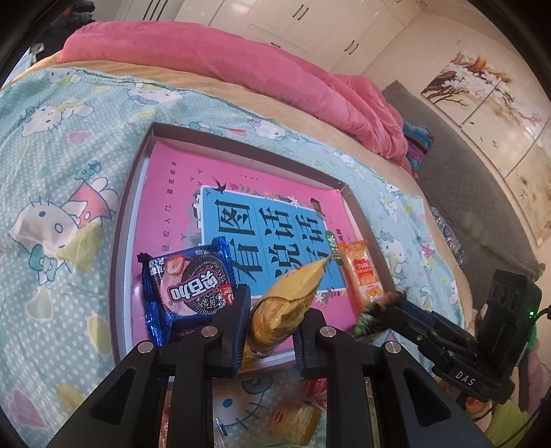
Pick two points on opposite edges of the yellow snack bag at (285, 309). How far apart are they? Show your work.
True span ≈ 2.0 cm
Opposite edges: (265, 293), (301, 322)
Span in the image = √((301 − 265)² + (322 − 293)²) = 46 px
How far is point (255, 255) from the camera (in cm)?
19.3
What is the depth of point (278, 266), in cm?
20.0
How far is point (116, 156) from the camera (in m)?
0.154
